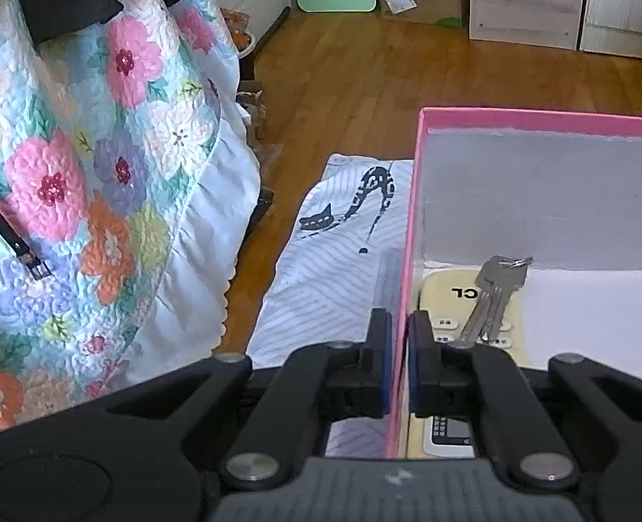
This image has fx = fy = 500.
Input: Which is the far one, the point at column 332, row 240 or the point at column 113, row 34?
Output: the point at column 113, row 34
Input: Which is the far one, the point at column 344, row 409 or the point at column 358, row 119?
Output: the point at column 358, row 119
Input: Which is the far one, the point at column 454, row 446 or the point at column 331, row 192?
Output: the point at column 331, row 192
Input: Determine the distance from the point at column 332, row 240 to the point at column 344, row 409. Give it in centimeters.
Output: about 24.1 cm
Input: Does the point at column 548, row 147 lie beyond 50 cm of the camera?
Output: no
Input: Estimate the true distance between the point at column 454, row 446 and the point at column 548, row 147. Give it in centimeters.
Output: about 15.1 cm
